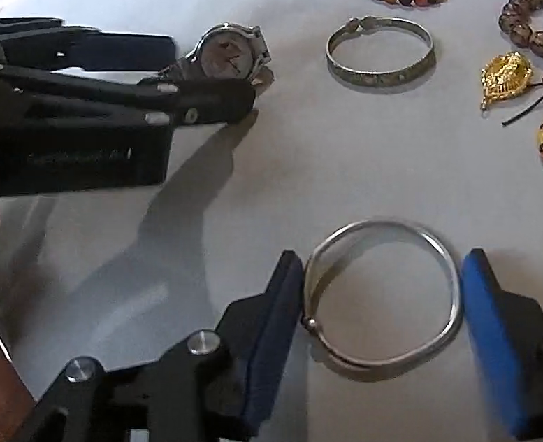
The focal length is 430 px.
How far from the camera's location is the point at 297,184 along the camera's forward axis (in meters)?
0.15

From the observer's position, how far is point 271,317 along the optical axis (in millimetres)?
96

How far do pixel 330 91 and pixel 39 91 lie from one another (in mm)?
114

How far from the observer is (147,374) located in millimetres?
83

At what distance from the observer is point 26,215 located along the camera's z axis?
17.6 centimetres

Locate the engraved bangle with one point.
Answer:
[379, 54]

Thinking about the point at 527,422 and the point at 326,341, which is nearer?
the point at 527,422

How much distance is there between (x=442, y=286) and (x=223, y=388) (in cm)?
7.2

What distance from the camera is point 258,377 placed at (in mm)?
80

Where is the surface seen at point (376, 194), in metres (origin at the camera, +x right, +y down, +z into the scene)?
(0.034, -0.009, 0.138)

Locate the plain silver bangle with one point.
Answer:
(381, 302)

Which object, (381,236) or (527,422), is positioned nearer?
(527,422)

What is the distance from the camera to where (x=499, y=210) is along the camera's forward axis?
0.12 meters

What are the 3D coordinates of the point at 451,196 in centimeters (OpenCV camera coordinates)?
(5.8, -0.7, 13.1)

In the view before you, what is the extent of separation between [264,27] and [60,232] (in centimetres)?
14.1

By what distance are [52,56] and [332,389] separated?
0.559 ft

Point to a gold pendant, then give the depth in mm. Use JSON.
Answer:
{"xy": [504, 78], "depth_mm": 147}

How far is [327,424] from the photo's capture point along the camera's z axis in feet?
0.34

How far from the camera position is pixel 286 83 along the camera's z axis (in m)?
0.18

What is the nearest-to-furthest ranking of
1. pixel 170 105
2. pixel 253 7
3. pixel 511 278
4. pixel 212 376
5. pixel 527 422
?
pixel 527 422 < pixel 212 376 < pixel 511 278 < pixel 170 105 < pixel 253 7
